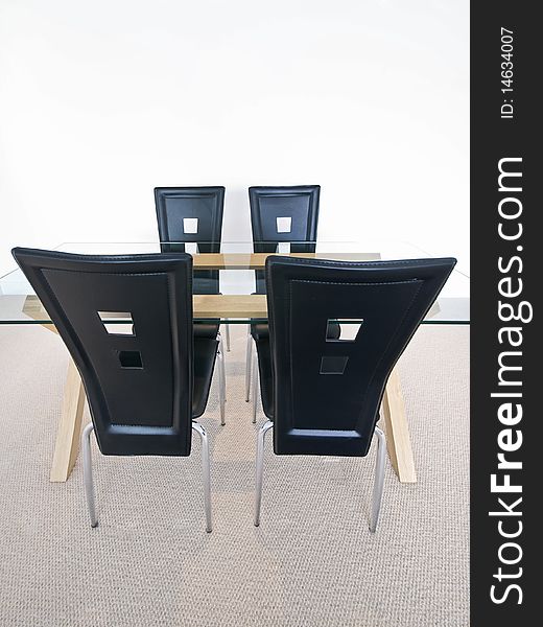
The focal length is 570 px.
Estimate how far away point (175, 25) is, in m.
2.777
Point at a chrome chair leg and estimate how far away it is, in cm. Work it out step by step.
Pixel: (205, 472)
Endpoints: (198, 422), (210, 532)
Size in pixels = √((210 - 198)² + (532 - 422)²) = 111 px
Physical size ≈ 32.7 cm
Distance from the camera = focal length · physical size / size in pixels = 570 · 32.7 / 111 = 167.9 cm
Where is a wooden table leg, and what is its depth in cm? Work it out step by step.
Pixel: (68, 426)
Endpoints: (61, 481), (72, 361)
Size in pixels = √((72 - 61)² + (481 - 361)²) = 121 px
Physical size ≈ 42.6 cm
Distance from the camera = focal length · physical size / size in pixels = 570 · 42.6 / 121 = 200.7 cm
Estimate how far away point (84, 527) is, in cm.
179.9
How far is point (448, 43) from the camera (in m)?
2.813
